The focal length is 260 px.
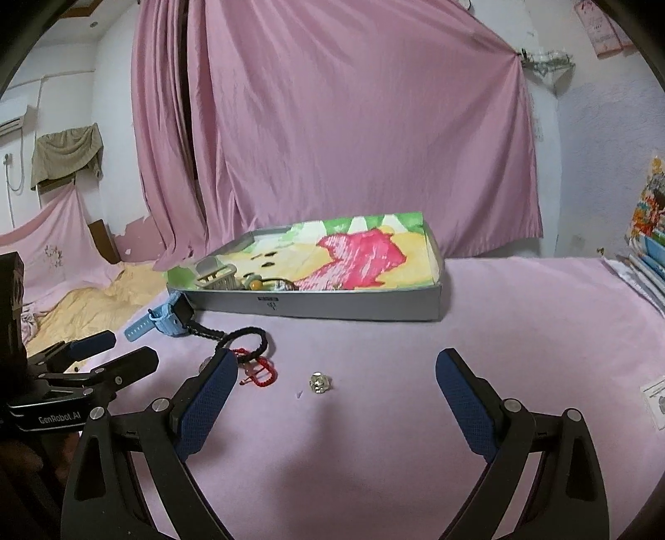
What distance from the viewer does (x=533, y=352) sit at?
156 mm

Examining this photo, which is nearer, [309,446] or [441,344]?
[309,446]

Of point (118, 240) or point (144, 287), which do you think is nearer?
point (144, 287)

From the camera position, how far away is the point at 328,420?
0.147 m

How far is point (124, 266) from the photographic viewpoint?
1.650 m

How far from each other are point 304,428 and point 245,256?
360 millimetres

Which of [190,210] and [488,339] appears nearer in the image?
[488,339]

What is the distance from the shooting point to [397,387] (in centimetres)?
16.3

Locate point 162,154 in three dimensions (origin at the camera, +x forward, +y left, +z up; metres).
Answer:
(1.158, 1.047, 0.765)

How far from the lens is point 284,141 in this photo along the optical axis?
940 millimetres

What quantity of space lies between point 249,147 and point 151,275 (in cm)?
114.0

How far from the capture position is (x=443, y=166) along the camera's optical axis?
87.7cm

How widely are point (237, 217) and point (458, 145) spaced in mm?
950

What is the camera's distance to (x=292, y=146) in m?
0.946

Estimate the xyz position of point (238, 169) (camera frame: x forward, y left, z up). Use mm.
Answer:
(976, 411, 477)

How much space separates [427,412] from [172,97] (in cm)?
171.7

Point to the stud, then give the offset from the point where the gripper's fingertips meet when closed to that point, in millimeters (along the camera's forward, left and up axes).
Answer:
(319, 383), offset (40, 12, -36)

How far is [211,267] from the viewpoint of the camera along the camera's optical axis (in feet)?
1.058
